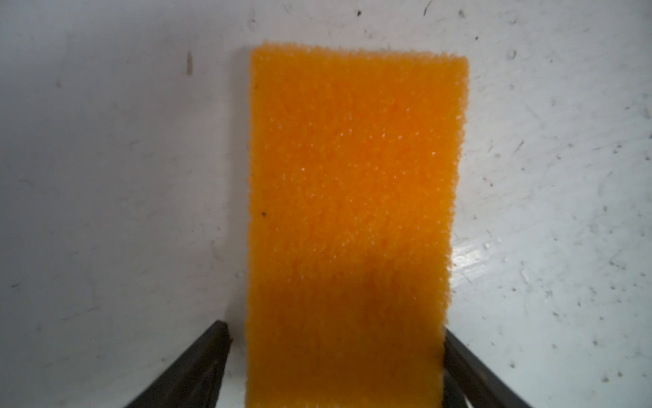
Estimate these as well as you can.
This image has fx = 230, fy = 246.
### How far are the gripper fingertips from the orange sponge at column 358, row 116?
0.079 meters in a straight line.

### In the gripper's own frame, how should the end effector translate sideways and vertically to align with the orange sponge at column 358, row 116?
Move the gripper 0.012 meters to the right and 0.077 meters up.

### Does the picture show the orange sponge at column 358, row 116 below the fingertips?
No.

